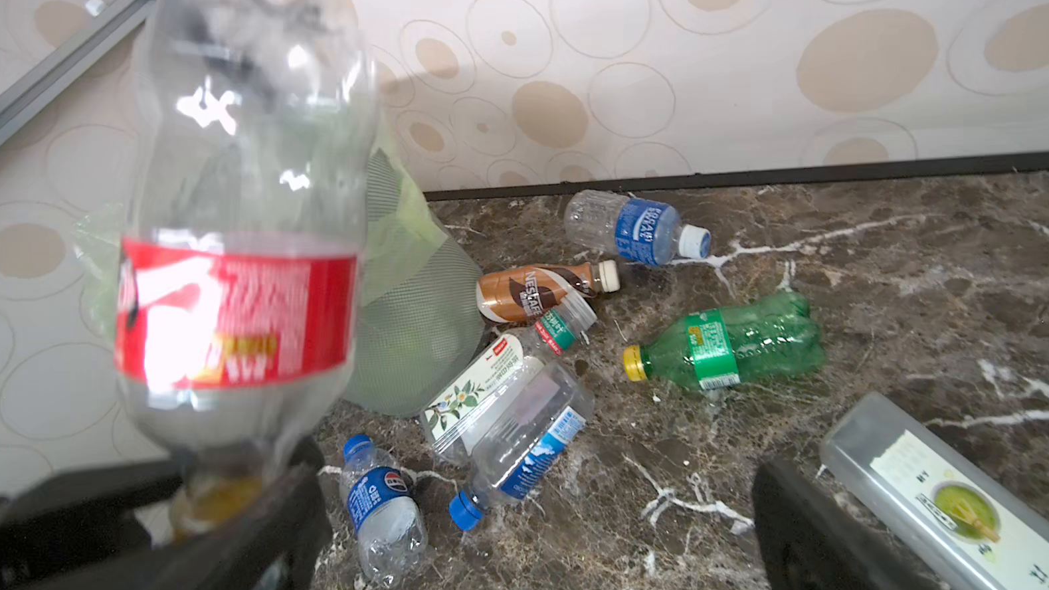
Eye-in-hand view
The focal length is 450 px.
Input: Would a coin placed midway between the green bottle near (731, 345) and the white bottle near (389, 528) be on the left of the white bottle near (389, 528) in the photo?
A) no B) yes
Output: A
Input: To slide the green bottle near (731, 345) horizontally in the image until it touches the whitish red-labelled bottle near (243, 240), which way does the green bottle near (731, 345) move, left or right?
A) left B) right
Output: A
Input: Of the statements the green bottle near (731, 345) is nearer or the whitish red-labelled bottle near (243, 240) is nearer, regarding closeness to the lens, which one is an error?
A) the whitish red-labelled bottle is nearer B) the green bottle is nearer
Output: B
Input: Applying a synthetic depth-of-field filter focused right near the lens, which would lose more detail, the whitish red-labelled bottle near (243, 240) or the white bottle near (389, 528)?
A) the white bottle B) the whitish red-labelled bottle
Output: A
Input: Which way should the wrist camera pan, right or left, to push the whitish red-labelled bottle near (243, 240) out of the image soonest?
A) right B) left
Output: A
